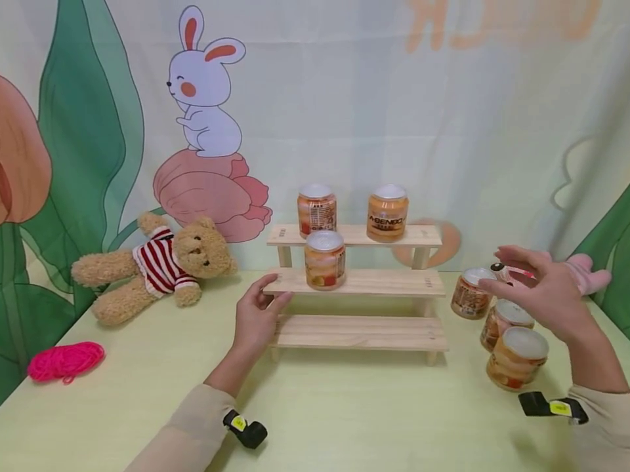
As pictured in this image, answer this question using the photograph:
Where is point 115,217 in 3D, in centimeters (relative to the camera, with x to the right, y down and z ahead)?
(-41.5, -4.3, 72.7)

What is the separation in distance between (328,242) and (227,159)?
271 mm

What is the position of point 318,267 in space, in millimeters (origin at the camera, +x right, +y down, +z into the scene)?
(6, 53, 520)

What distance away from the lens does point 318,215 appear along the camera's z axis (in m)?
0.545

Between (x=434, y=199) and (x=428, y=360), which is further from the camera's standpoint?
(x=434, y=199)

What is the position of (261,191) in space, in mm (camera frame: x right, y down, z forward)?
(-103, -95, 661)

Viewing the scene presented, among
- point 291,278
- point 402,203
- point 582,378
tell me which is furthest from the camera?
point 291,278

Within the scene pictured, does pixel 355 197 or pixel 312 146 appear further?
pixel 355 197

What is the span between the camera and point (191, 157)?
64.0 centimetres

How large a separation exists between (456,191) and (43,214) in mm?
746

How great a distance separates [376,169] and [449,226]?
211mm

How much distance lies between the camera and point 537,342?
46.4 cm

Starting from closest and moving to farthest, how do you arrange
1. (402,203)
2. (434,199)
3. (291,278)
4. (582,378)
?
(582,378) < (402,203) < (291,278) < (434,199)

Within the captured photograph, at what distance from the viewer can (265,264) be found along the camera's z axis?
77.8 centimetres

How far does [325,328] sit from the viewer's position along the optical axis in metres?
0.556

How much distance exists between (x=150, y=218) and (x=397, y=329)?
0.536 meters

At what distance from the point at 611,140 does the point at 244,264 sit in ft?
2.452

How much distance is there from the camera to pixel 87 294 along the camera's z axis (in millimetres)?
706

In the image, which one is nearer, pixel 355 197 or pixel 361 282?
pixel 361 282

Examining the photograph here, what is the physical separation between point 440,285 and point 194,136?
512 mm

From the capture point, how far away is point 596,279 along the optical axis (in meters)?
0.633

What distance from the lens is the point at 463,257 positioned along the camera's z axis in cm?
72.3

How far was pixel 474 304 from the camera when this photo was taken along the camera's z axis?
0.603 metres
